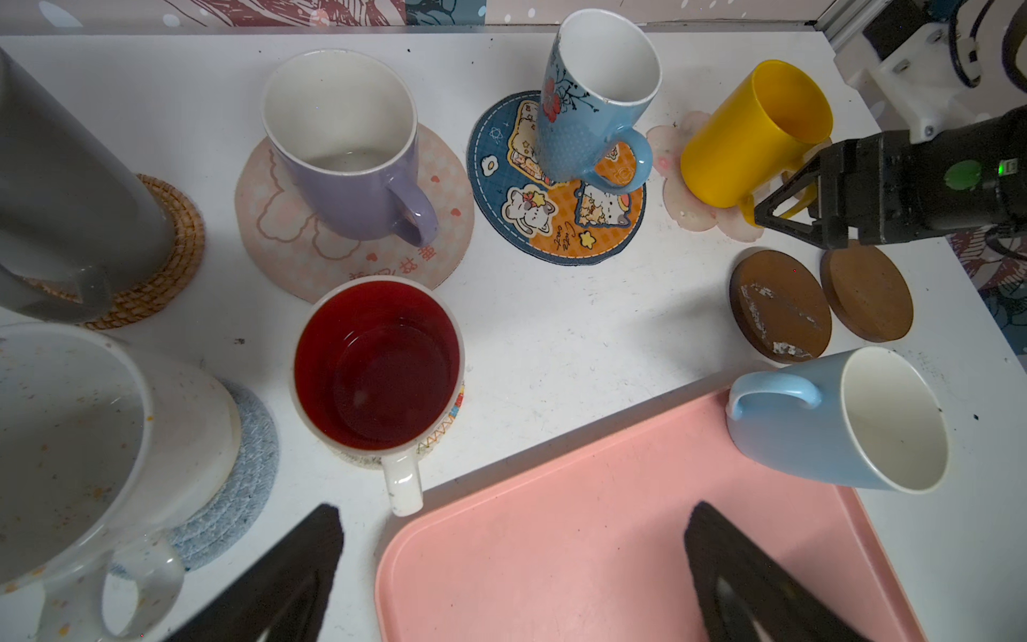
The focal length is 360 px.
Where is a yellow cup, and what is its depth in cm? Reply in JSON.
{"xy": [743, 125], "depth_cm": 30.0}
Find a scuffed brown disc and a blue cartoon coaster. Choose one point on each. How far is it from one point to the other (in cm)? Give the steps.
Scuffed brown disc: pixel (779, 304), depth ≈ 35.1 cm
Blue cartoon coaster: pixel (568, 223), depth ≈ 33.3 cm
Offset across the image ≈ 21.9 cm
Depth offset = 35.1 - 33.3 = 1.8 cm
Distance = sqrt(offset across the image^2 + depth offset^2) = sqrt(21.9^2 + 1.8^2) = 22.0 cm
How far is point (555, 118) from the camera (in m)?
0.28
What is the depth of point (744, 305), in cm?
34.2
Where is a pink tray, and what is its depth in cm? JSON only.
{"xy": [554, 556], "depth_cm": 25.0}
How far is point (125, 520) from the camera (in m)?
0.14
